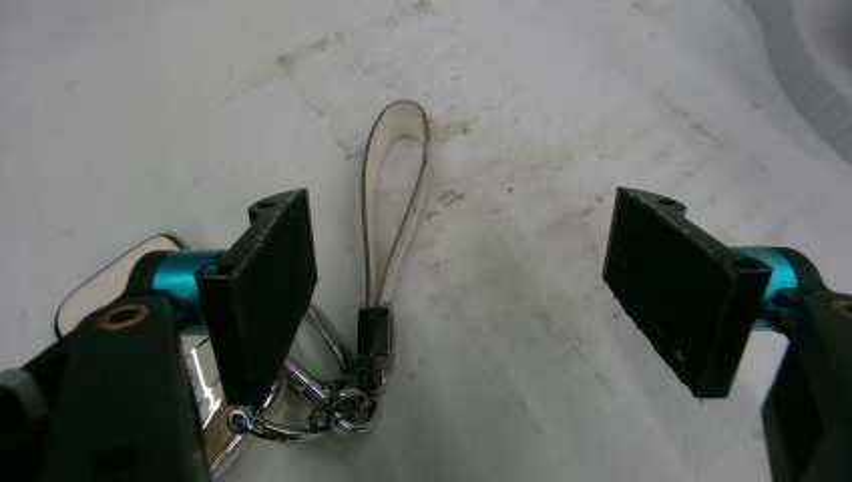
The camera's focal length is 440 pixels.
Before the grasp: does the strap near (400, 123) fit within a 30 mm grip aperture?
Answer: yes
